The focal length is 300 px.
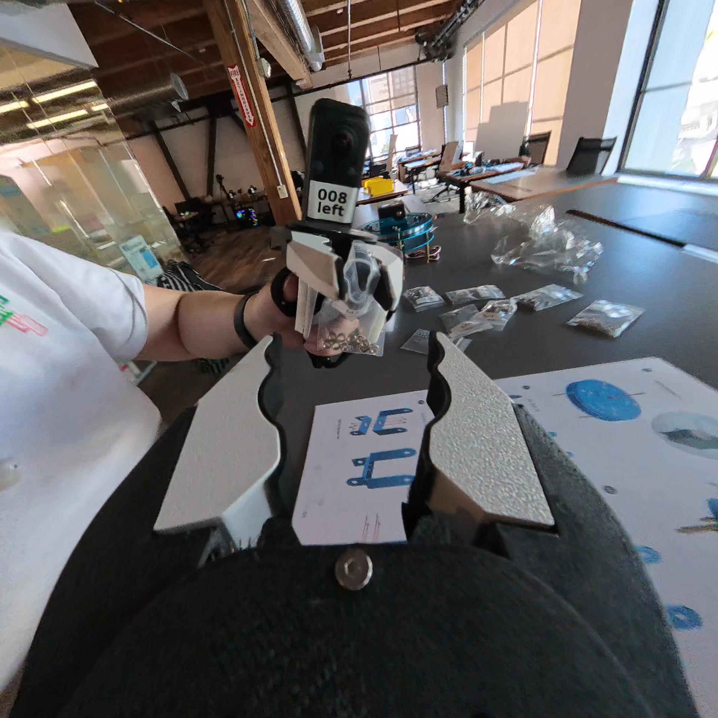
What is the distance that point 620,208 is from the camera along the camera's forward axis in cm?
54.5

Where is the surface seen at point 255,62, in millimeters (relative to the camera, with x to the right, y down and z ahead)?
(-961, -2764, 2810)

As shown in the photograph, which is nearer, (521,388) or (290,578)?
(290,578)

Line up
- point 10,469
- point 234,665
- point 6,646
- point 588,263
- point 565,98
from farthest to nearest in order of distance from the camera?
1. point 565,98
2. point 588,263
3. point 10,469
4. point 6,646
5. point 234,665

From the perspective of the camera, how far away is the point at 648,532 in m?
0.143

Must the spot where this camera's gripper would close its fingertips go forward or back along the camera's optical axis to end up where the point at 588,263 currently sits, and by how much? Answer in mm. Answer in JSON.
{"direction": "forward", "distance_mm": 242}

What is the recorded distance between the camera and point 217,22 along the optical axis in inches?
102.49

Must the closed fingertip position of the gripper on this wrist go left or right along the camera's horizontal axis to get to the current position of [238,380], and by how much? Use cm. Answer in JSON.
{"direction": "left", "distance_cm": 3.9}

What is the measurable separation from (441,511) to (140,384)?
122.87 inches

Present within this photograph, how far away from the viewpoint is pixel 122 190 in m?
3.036

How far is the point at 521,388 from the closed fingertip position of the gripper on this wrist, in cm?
16.9

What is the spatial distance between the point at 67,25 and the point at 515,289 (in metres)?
4.570

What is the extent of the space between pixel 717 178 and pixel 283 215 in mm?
4456

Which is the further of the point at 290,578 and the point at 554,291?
the point at 554,291

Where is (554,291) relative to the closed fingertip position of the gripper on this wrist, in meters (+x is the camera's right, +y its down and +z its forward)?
(0.234, -0.067, 0.204)

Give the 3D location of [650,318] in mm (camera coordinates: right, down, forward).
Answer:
(278, -39, 287)

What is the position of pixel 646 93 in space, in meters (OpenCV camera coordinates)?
(3.403, -3.142, 3.567)

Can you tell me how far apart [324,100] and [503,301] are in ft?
0.869

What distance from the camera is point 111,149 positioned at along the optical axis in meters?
3.006

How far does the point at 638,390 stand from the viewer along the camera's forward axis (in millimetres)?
221

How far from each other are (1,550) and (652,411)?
40.4 cm

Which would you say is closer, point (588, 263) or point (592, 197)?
point (588, 263)

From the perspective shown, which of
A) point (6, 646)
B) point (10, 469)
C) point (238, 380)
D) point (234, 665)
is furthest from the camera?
point (10, 469)

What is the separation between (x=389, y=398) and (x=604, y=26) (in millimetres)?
5867

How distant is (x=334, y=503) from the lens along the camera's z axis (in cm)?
19.5

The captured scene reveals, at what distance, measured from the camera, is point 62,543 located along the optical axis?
19.1 cm

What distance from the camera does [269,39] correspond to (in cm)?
430.5
